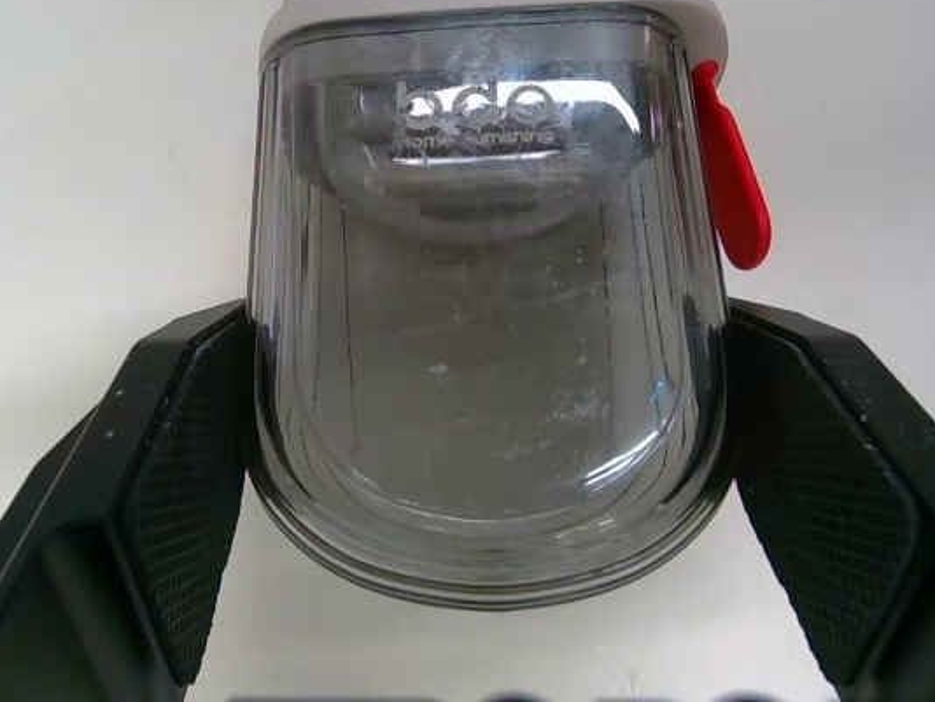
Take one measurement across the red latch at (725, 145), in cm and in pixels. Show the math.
Physical span ≈ 3.1 cm
Edges: (707, 62), (753, 268)
Span in pixels = sqrt((753 - 707)^2 + (268 - 62)^2) = 211 px
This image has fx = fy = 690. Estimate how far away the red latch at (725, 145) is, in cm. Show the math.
Distance from the camera = focal length * physical span / span in pixels = 690 * 3.1 / 211 = 10.1 cm
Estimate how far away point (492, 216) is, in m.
0.090
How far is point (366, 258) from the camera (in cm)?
9.0
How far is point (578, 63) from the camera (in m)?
0.091
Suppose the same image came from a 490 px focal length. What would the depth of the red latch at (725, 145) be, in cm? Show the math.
Distance from the camera = focal length * physical span / span in pixels = 490 * 3.1 / 211 = 7.2 cm
